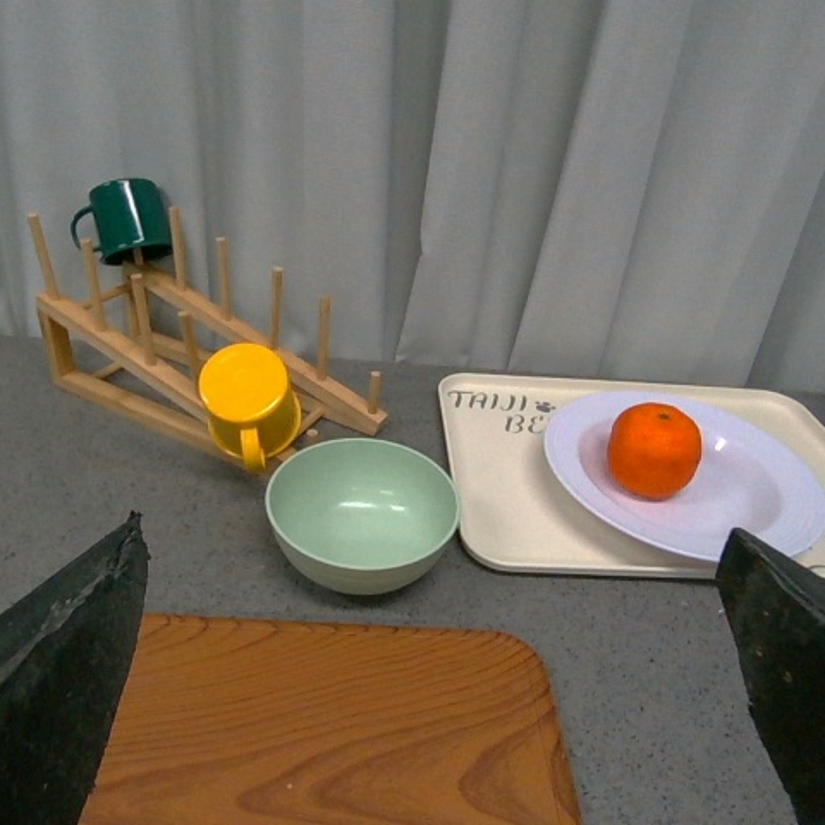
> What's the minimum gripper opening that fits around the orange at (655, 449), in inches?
2.7
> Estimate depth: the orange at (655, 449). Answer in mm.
538
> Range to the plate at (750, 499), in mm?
593
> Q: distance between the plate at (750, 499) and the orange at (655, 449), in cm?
12.8
